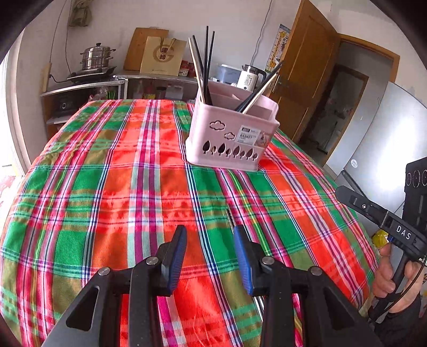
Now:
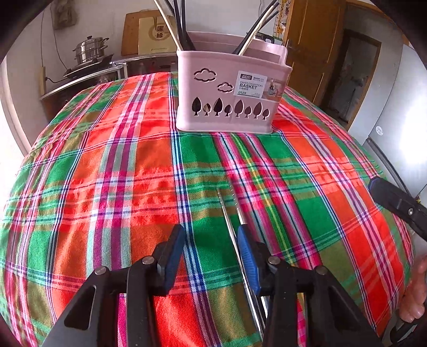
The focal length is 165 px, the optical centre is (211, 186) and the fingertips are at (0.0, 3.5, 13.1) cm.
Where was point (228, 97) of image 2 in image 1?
[230, 142]
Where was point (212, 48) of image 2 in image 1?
[223, 100]
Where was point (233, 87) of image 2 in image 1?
[235, 136]
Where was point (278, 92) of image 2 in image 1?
[266, 141]
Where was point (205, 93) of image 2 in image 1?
[214, 138]
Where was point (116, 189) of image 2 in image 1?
[148, 204]
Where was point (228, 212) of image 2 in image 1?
[229, 225]
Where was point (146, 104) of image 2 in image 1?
[160, 134]
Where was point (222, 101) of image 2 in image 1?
[225, 145]
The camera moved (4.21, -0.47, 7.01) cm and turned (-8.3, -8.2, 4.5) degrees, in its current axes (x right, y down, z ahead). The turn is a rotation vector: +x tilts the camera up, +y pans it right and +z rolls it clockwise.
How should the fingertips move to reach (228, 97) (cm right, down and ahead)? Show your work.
In image 1: (230, 142)
Lens distortion: large, but it has little effect on this depth
With the camera's turn undone = (230, 142) rotated by (8.3, 8.2, -4.5) degrees = (251, 111)
Parallax in x = 251 − 228 = 23 px
Pixels from centre = 251 − 211 = 40 px
Depth = (focal length × move right − pixels from centre × move ahead) ÷ parallax = (165 × 4.21 − 40 × 7.01) ÷ 23 = (694.65 − 280.4) ÷ 23 = 414.25 ÷ 23 = 18.0 cm
Right of the camera ≈ 2.1 cm
Down from the camera ≈ -11.0 cm
From the fingertips = (right, down, depth) − fingertips = (2.1, -11.0, 18.0) − (0.0, 3.5, 13.1) = (2.1, -14.5, 4.9) cm
Would the fingertips close on that exact spot? no
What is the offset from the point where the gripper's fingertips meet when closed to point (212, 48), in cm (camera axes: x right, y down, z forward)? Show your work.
In image 1: (223, 100)
Lens distortion: large, but it has little effect on this depth
With the camera's turn undone = (223, 100) rotated by (8.3, 8.2, -4.5) degrees = (241, 63)
Parallax in x = 241 − 212 = 29 px
Pixels from centre = 241 − 211 = 30 px
Depth = (focal length × move right − pixels from centre × move ahead) ÷ parallax = (165 × 4.21 − 30 × 7.01) ÷ 29 = (694.65 − 210.3) ÷ 29 = 484.35 ÷ 29 = 16.7 cm
Right of the camera ≈ 0.1 cm
Down from the camera ≈ -19.1 cm
From the fingertips = (right, down, depth) − fingertips = (0.1, -19.1, 16.7) − (0.0, 3.5, 13.1) = (0.1, -22.6, 3.6) cm
Would the fingertips close on that exact spot? no
